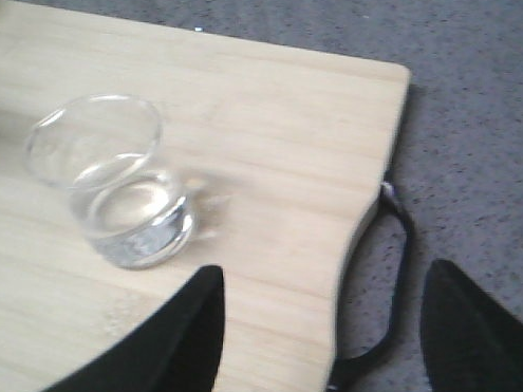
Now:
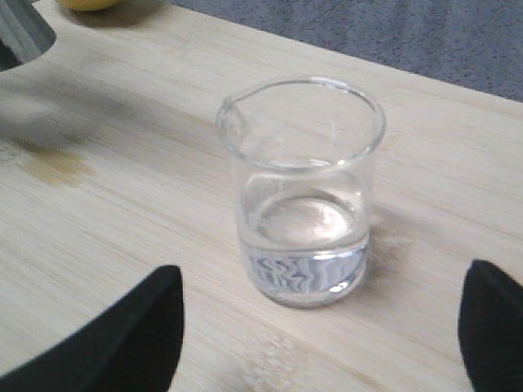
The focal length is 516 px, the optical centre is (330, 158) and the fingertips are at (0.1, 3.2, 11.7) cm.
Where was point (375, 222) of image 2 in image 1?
[201, 187]
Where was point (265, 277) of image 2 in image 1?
[112, 254]
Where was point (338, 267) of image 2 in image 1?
[167, 231]
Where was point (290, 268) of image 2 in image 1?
[129, 244]
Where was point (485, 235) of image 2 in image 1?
[287, 179]
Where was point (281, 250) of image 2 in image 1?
[118, 234]
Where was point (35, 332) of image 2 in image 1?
out of view
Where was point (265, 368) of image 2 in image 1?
[119, 317]
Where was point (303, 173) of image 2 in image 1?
[111, 179]
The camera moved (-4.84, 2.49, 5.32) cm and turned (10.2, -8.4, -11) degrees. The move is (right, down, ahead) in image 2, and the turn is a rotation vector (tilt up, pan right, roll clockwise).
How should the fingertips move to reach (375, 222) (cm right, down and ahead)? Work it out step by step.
In image 1: (201, 187)
Lens distortion: small
Corrected for the turn = (201, 187) rotated by (-10.2, 8.4, 11) degrees = (265, 260)
Shift in x = 265 - 375 = -110 px
Pixels from centre = 265 - 330 = -65 px
Depth = (focal length * move right - pixels from centre * move ahead) / shift = (516 * (-4.84) - (-65) * 5.32) / (-110) = (-2497.44 - (-345.8)) / (-110) = -2151.64 / (-110) = 19.6 cm
Right of the camera = (x - centre x) * depth / focal length = (375 - 330) * 19.6 / 516 = 1.7 cm
Down from the camera = (y - centre y) * depth / focal length = (222 - 158) * 19.6 / 516 = 2.4 cm
From the fingertips = (right, down, depth) - fingertips = (1.7, 2.4, 19.6) - (0.1, 3.2, 11.7) = (1.6, -0.8, 7.9) cm
Would closing now pinch that exact spot? no
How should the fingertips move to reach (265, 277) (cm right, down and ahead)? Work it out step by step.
In image 1: (112, 254)
Lens distortion: small
Corrected for the turn = (112, 254) rotated by (-10.2, 8.4, 11) degrees = (167, 308)
Shift in x = 167 - 265 = -98 px
Pixels from centre = 167 - 330 = -163 px
Depth = (focal length * move right - pixels from centre * move ahead) / shift = (516 * (-4.84) - (-163) * 5.32) / (-98) = (-2497.44 - (-867.16)) / (-98) = -1630.28 / (-98) = 16.6 cm
Right of the camera = (x - centre x) * depth / focal length = (265 - 330) * 16.6 / 516 = -2.1 cm
Down from the camera = (y - centre y) * depth / focal length = (277 - 158) * 16.6 / 516 = 3.8 cm
From the fingertips = (right, down, depth) - fingertips = (-2.1, 3.8, 16.6) - (0.1, 3.2, 11.7) = (-2.2, 0.6, 4.9) cm
Would closing now pinch that exact spot? no
